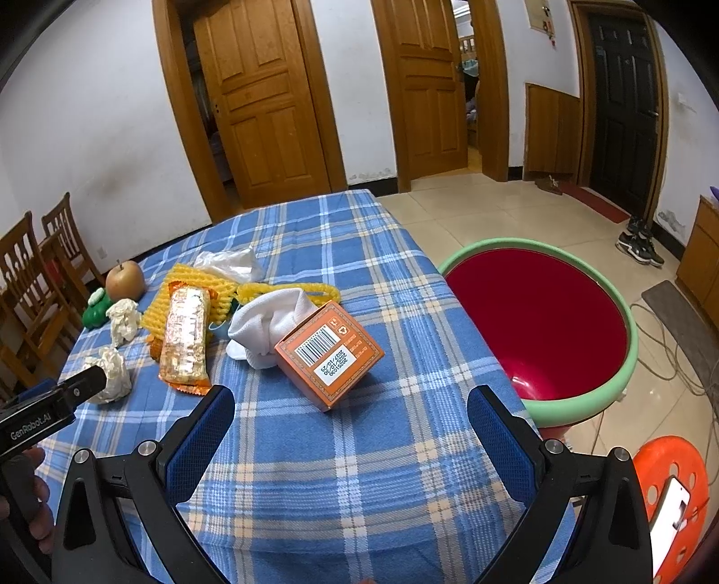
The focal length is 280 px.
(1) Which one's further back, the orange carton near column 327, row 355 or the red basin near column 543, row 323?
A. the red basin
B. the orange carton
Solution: A. the red basin
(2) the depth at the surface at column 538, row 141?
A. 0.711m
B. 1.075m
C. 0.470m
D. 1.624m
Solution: D. 1.624m
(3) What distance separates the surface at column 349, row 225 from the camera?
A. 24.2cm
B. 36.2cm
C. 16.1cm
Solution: B. 36.2cm
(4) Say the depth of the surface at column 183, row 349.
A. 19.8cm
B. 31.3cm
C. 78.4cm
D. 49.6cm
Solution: A. 19.8cm
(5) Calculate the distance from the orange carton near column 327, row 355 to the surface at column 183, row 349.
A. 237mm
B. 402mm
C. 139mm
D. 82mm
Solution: C. 139mm
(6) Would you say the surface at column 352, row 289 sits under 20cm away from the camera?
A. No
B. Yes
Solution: A. No
